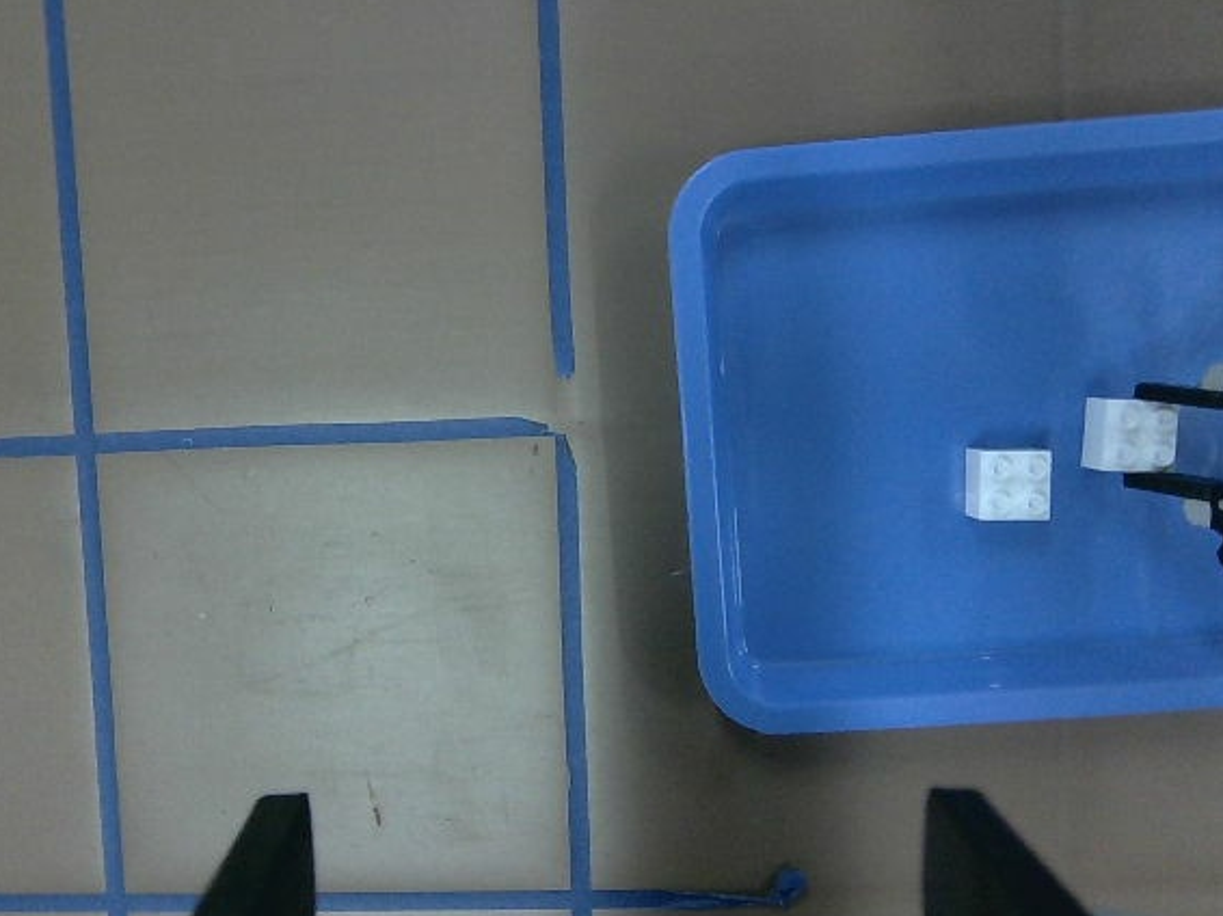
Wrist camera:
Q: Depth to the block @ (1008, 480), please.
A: 45.8 cm
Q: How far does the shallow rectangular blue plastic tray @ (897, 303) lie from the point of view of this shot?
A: 47.5 cm
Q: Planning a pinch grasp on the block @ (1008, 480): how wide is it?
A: 3.6 cm
